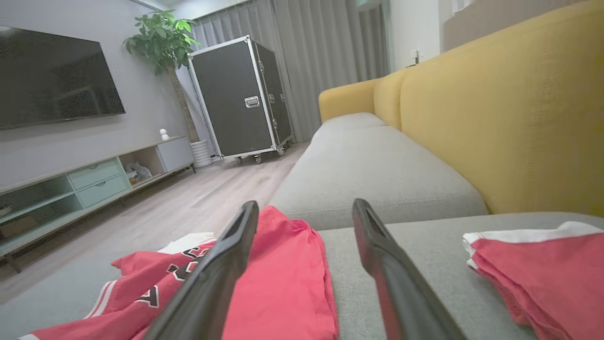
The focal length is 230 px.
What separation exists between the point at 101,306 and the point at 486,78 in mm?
817

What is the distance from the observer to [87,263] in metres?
0.490

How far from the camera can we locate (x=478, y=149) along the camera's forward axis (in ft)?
1.867

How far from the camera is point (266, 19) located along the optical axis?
319.5 cm

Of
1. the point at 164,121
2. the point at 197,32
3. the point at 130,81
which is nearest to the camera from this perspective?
the point at 130,81

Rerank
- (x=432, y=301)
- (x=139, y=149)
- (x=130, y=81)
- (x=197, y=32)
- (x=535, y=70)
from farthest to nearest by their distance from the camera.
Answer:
(x=197, y=32)
(x=130, y=81)
(x=139, y=149)
(x=535, y=70)
(x=432, y=301)

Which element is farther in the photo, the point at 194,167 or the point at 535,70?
the point at 194,167

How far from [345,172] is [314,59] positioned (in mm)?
3151

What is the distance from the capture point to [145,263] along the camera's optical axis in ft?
1.073

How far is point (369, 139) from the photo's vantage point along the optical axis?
1133mm

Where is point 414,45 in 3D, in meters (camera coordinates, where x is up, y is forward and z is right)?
(1.243, 1.975, 0.967)

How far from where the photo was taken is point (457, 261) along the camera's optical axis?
277mm

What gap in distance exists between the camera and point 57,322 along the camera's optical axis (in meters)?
0.304

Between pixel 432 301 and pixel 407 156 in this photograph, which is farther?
pixel 407 156

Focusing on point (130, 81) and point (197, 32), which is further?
point (197, 32)

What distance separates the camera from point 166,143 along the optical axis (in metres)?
2.600

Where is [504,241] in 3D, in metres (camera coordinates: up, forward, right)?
(-0.054, 0.231, 0.207)

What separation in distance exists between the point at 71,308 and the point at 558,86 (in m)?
0.864

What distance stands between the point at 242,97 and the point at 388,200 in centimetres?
237.1

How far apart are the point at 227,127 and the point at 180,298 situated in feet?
9.277

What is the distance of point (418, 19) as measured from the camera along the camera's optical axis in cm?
175.3

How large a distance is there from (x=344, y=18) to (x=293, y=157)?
205.3 cm

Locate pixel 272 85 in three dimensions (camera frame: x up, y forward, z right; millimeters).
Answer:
(1249, 2796, -359)
